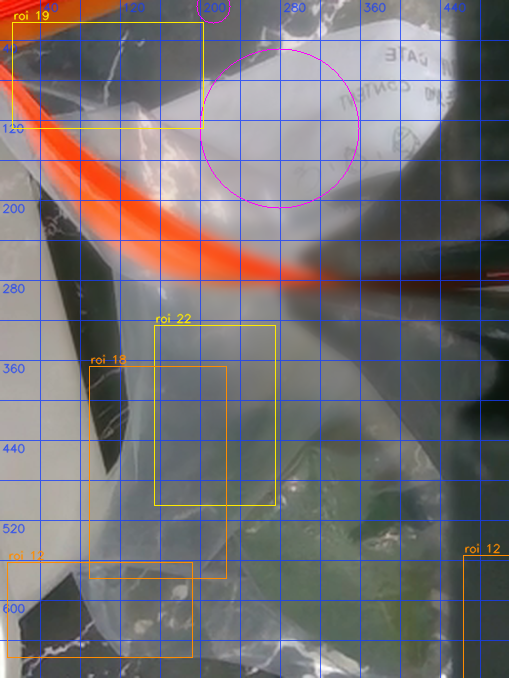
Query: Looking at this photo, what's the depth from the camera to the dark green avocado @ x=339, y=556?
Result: About 31.4 cm from the camera.
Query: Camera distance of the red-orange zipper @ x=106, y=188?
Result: I'd estimate 14.7 cm.
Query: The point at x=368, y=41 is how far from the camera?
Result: Estimated at 21.6 cm.
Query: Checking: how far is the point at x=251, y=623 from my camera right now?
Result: It's roughly 32.0 cm from the lens.
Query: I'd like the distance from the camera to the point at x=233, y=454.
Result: I'd estimate 32.3 cm.
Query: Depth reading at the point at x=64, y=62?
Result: Depth: 33.8 cm.
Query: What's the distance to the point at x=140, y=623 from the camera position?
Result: Somewhere near 33.0 cm.
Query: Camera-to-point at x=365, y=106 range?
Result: Roughly 21.5 cm from the viewpoint.
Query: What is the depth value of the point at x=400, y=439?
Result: 31.1 cm, roughly.
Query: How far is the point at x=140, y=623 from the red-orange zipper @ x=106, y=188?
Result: Around 23.2 cm, point to point.
